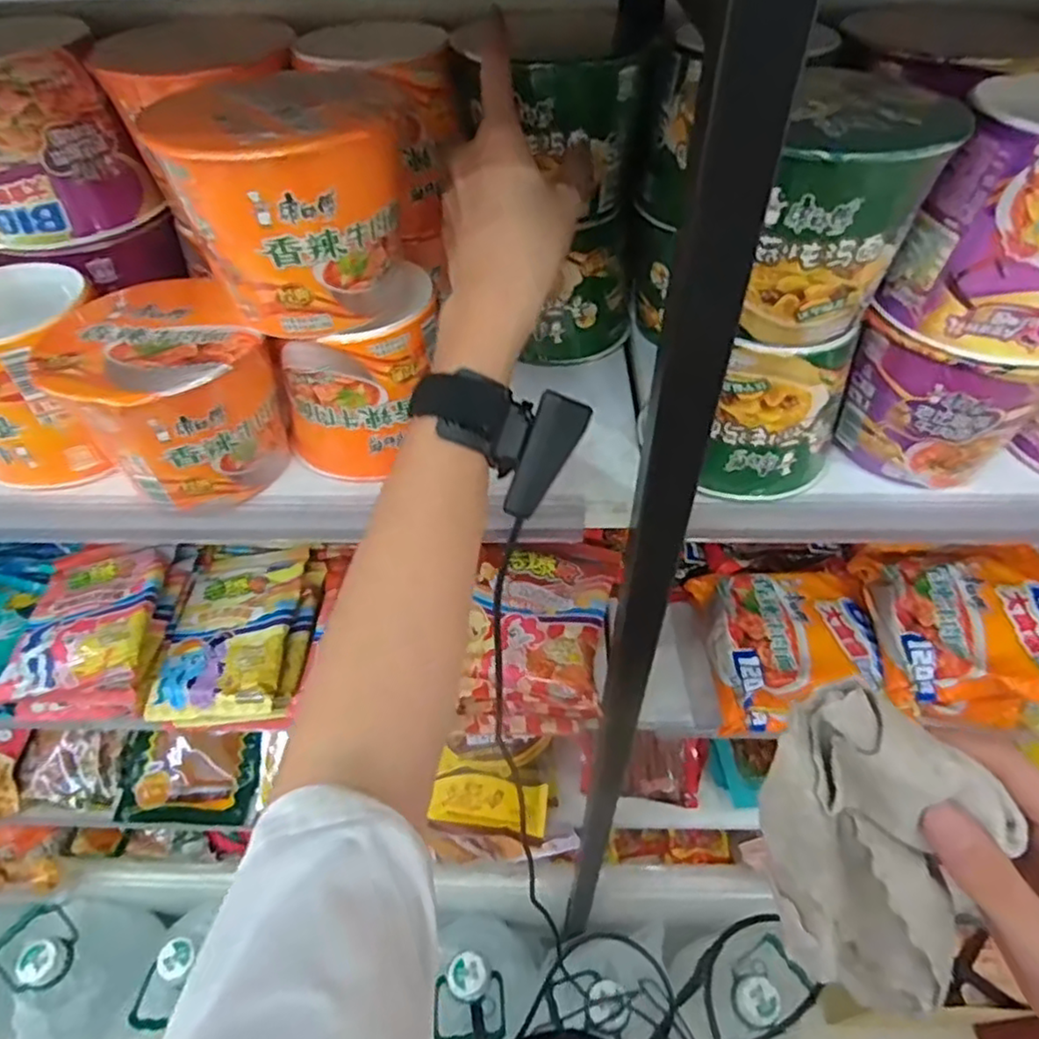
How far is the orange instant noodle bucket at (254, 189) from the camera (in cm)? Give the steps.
Opposite edges: (285, 70), (285, 340)
True size ~ 15.3 cm
Size in the image = 340 - 70 = 270 px
Focal length ~ 660 px
Distance from the camera = focal length * true size / size in the image = 660 * 15.3 / 270 = 37.4 cm
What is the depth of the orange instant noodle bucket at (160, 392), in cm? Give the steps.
Opposite edges: (89, 300), (268, 487)
True size ~ 16.5 cm
Size in the image = sqrt((268 - 89)**2 + (487 - 300)**2) = 259 px
Distance from the camera = focal length * true size / size in the image = 660 * 16.5 / 259 = 42.0 cm
